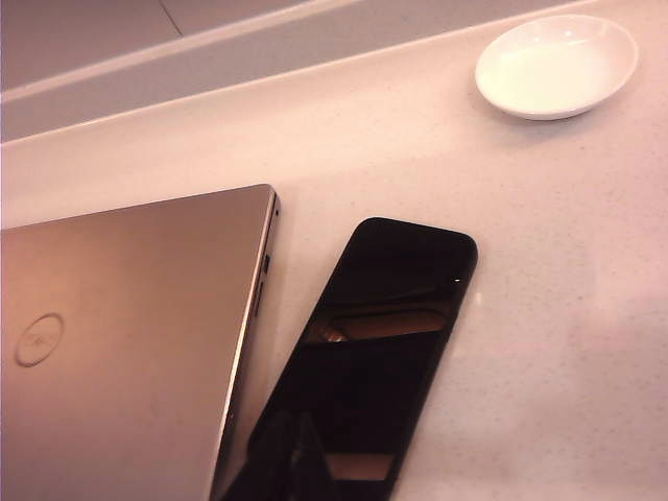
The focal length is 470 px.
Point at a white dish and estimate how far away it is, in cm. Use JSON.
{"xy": [555, 65], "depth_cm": 34.0}
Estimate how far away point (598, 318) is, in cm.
24.2
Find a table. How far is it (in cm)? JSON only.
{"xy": [543, 314], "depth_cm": 25.2}
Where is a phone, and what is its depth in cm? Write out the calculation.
Location: (365, 356)
Edges: (309, 320), (431, 381)
Apparent size = √((431 − 309)² + (381 − 320)²) = 136 px
Actual size ≈ 7.9 cm
Depth = focal length × actual size / apparent size = 470 × 7.9 / 136 = 27.3 cm
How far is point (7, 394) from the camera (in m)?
0.314
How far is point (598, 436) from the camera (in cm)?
21.4
